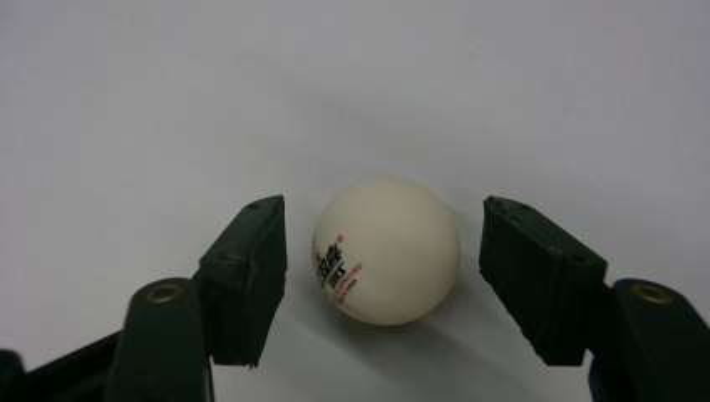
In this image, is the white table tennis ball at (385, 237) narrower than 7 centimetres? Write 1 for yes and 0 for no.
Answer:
1
